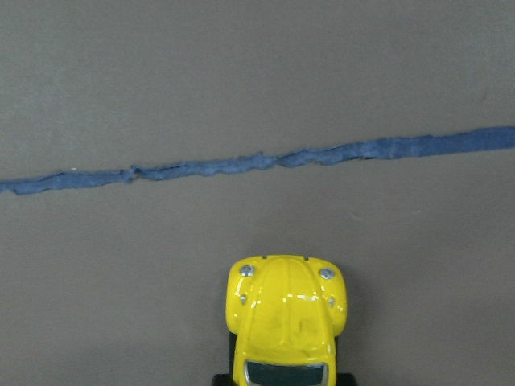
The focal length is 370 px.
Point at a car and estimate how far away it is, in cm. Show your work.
Pixel: (286, 299)
Edges: (226, 320), (345, 320)
Size in pixels = 345 − 226 = 119 px
Actual size ≈ 4.5 cm
Distance = focal length × actual size / size in pixels = 370 × 4.5 / 119 = 14.0 cm
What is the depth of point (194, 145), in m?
0.171
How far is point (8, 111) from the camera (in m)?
0.176
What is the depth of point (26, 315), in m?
0.177
